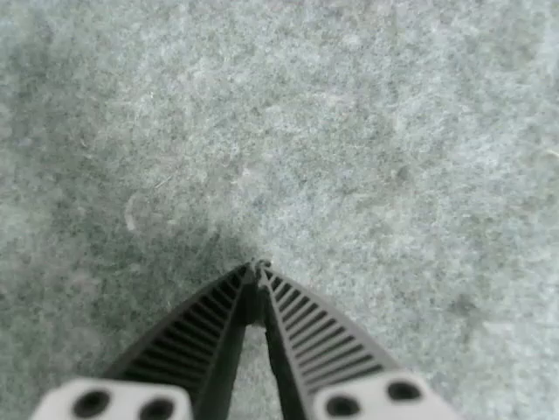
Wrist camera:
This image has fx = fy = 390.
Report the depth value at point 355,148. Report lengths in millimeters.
Approximately 138 mm.
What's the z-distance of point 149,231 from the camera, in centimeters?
Roughly 14.1 cm from the viewpoint.
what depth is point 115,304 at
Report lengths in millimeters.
Around 140 mm.
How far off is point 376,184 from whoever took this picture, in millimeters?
Approximately 137 mm.
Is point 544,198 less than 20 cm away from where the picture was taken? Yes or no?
yes
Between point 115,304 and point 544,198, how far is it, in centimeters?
It comes to 15.1 cm.
